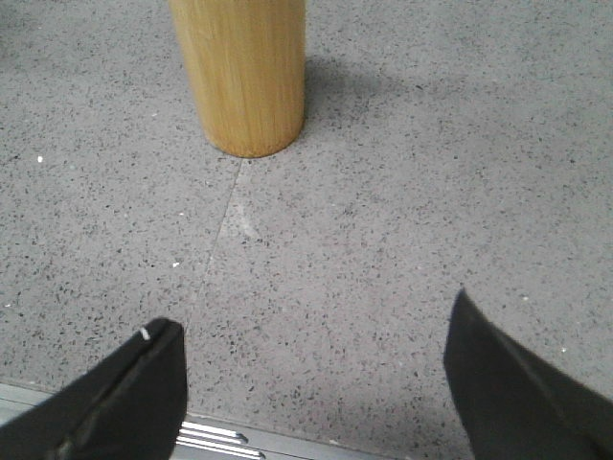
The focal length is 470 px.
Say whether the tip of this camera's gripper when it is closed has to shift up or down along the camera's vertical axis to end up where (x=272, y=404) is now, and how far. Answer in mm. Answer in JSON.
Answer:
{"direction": "down", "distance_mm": 71}

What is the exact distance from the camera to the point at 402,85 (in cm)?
38.8

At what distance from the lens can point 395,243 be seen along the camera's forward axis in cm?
31.3

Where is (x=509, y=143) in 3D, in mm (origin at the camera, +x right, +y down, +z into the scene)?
(154, -57, 356)

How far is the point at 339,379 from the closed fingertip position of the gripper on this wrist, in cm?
16.4

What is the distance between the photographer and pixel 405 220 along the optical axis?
322 millimetres

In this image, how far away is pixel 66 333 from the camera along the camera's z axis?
28.4 cm

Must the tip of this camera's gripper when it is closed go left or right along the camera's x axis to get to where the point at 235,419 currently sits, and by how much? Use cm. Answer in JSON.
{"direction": "left", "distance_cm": 4.0}

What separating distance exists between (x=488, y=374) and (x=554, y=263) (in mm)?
248

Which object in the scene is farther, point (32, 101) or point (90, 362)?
point (32, 101)

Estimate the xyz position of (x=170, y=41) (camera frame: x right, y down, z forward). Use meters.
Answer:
(-0.117, -0.156, 0.418)

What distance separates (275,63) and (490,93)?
19.5 centimetres

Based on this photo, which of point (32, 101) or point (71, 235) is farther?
point (32, 101)

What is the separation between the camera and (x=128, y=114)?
0.373m

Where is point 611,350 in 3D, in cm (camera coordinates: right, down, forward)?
(17.8, 7.6, 27.5)

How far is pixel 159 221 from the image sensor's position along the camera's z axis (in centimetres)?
32.4

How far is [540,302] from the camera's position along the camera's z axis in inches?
11.46

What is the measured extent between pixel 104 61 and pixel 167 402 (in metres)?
0.375

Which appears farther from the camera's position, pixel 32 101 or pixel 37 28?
pixel 37 28

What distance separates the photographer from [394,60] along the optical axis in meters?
0.403

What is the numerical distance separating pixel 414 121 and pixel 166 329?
30.6cm

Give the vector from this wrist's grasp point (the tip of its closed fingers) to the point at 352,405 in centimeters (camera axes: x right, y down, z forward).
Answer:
(2.4, 7.1, 14.5)

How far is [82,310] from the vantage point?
29.1 centimetres

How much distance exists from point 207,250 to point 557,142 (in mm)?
269

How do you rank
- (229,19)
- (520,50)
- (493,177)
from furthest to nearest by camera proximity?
(520,50) → (493,177) → (229,19)

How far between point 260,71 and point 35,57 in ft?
0.804

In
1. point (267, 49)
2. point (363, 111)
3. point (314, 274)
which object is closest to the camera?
point (267, 49)
